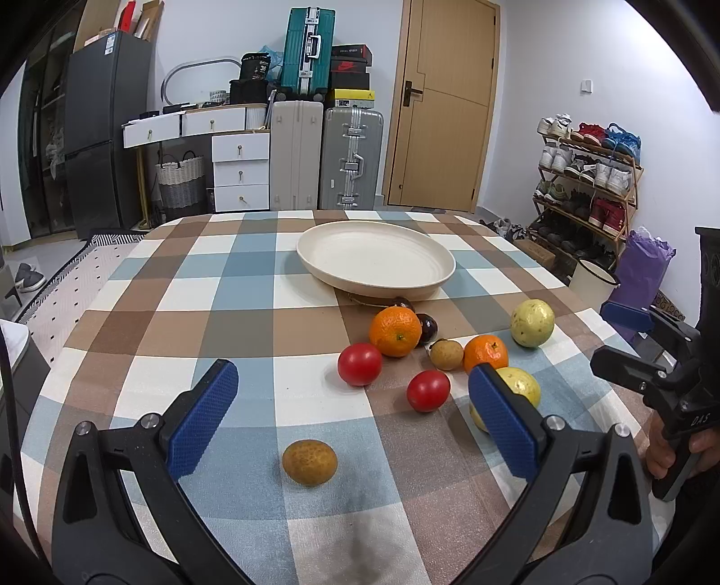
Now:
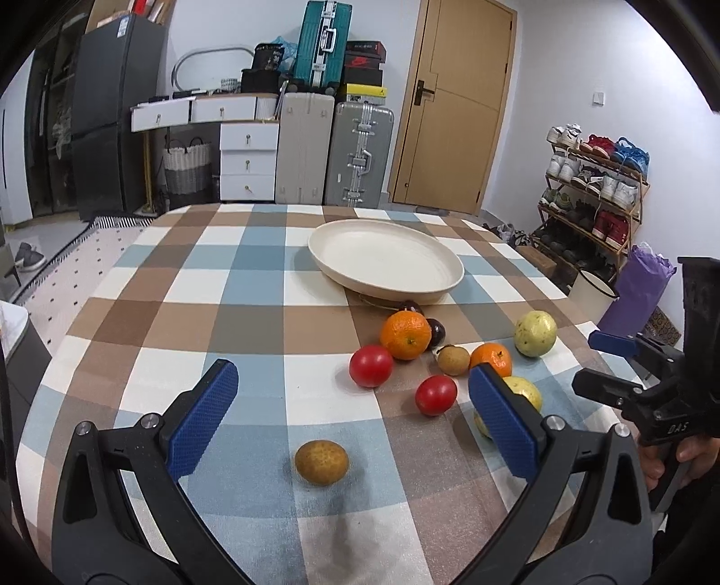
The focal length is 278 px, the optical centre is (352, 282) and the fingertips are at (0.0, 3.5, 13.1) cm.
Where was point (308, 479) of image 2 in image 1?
[295, 479]
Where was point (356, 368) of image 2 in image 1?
[344, 366]
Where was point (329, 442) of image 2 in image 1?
[316, 442]
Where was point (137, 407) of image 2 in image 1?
[132, 413]
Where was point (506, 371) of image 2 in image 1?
[501, 363]
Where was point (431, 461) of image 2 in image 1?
[426, 458]
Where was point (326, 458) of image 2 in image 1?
[312, 457]
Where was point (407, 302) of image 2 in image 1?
[397, 299]
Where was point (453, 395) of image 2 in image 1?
[446, 390]
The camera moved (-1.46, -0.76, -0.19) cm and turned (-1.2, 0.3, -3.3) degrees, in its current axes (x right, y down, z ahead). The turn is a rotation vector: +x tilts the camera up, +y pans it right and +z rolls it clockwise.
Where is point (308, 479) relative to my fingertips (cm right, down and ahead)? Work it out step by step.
Same point in image 1: (295, 479)
Lens distortion: too large to triangulate
Estimated depth ≈ 14.3 cm
Right of the camera ≈ -2.8 cm
Down from the camera ≈ 12.6 cm
From the fingertips = (right, down, depth) − fingertips = (-2.8, 12.6, 14.3) − (0.0, 3.5, 13.1) = (-2.8, 9.1, 1.2) cm
Would the fingertips close on that exact spot? no
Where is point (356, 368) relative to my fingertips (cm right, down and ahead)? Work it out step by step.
Same point in image 1: (344, 366)
Lens distortion: small
Corrected for the turn = (344, 366) rotated by (1.2, -0.3, 3.3) degrees = (338, 359)
Disparity in x = 338 − 356 = -18 px
Pixels from centre = 338 − 352 = -14 px
Depth = (focal length × move right − pixels from centre × move ahead) ÷ disparity = (278 × (-1.46) − (-14) × (-0.19)) ÷ (-18) = (-405.88 − 2.66) ÷ (-18) = -408.54 ÷ (-18) = 22.7 cm
Right of the camera ≈ 0.3 cm
Down from the camera ≈ 7.3 cm
From the fingertips = (right, down, depth) − fingertips = (0.3, 7.3, 22.7) − (0.0, 3.5, 13.1) = (0.3, 3.8, 9.6) cm
Would the fingertips close on that exact spot? no
